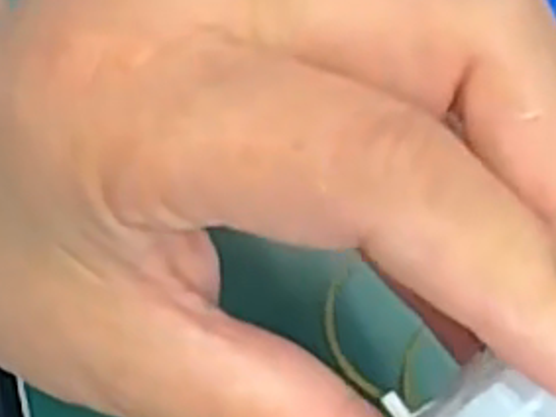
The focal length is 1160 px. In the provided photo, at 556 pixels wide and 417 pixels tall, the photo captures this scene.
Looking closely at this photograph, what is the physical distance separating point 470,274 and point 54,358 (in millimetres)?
69

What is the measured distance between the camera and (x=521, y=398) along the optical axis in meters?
0.154

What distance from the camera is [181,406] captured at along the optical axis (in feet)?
0.575

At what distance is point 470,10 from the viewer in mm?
152

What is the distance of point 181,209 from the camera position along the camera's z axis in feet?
0.487

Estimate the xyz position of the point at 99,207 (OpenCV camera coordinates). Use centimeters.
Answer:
(-2.4, 0.0, 15.2)

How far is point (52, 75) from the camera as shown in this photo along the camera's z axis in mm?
148

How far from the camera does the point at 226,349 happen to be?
0.172 m

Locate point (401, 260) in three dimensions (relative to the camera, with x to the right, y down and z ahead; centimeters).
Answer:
(1.5, 0.6, 14.4)

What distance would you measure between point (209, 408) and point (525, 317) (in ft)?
0.173

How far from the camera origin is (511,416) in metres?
0.154

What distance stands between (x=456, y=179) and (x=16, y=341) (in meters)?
0.076

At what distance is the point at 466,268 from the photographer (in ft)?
0.465

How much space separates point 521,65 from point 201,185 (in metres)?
0.044

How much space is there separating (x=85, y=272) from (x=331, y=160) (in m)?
0.044

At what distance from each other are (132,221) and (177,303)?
0.022m

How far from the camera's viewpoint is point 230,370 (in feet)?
0.564

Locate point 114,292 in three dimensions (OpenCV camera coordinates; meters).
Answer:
(-0.024, 0.012, 0.168)
